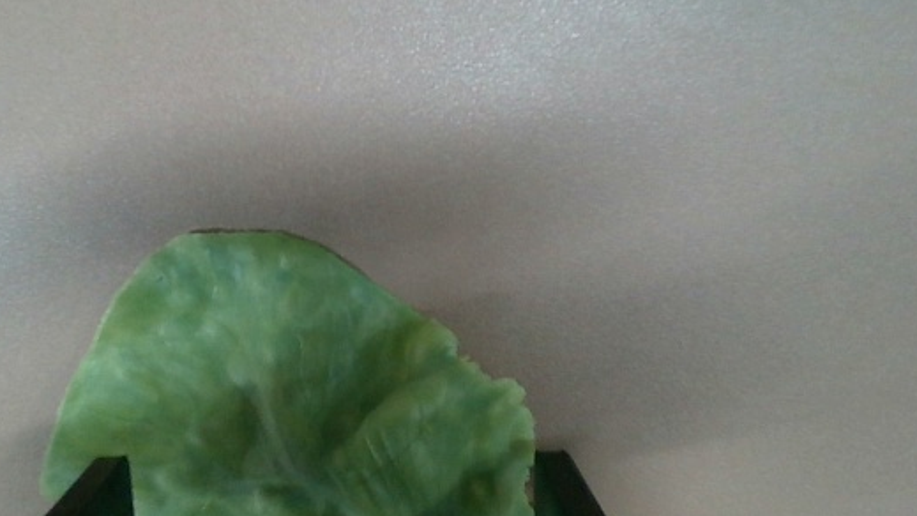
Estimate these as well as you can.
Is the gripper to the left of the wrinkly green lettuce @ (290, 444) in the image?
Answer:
no
